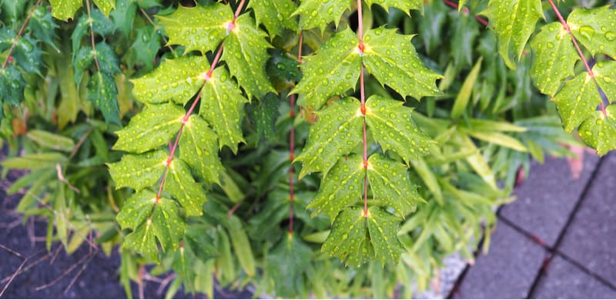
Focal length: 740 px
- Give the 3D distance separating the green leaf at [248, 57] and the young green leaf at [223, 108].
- Measured in 3D, the distance from the green leaf at [248, 57] to the young green leaf at [223, 108] is 5 cm.
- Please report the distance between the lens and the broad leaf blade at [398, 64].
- The distance from the camera to the broad leaf blade at [398, 64] is 61 cm.
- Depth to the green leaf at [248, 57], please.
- The z-distance from the camera to the green leaf at [248, 57] is 62 cm.
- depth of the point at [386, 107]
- The range from the camera to the point at [386, 107] is 61 cm.
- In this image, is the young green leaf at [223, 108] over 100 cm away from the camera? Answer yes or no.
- no
